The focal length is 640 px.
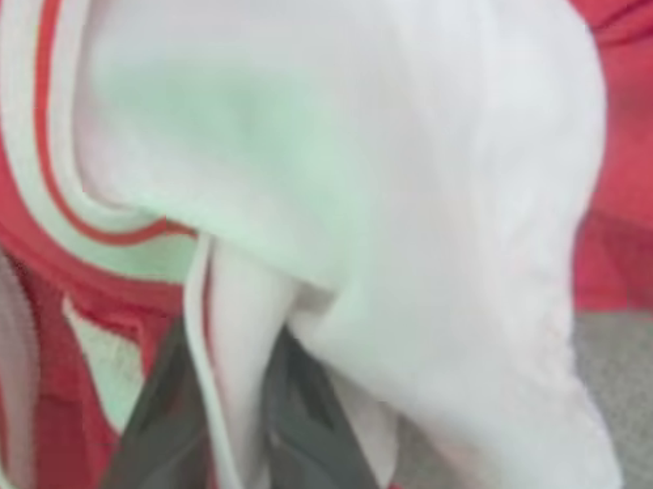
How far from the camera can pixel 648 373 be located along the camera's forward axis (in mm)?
151

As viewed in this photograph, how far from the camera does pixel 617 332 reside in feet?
0.496

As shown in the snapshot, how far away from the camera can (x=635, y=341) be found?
5.97 inches

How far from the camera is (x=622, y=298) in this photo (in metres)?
0.150
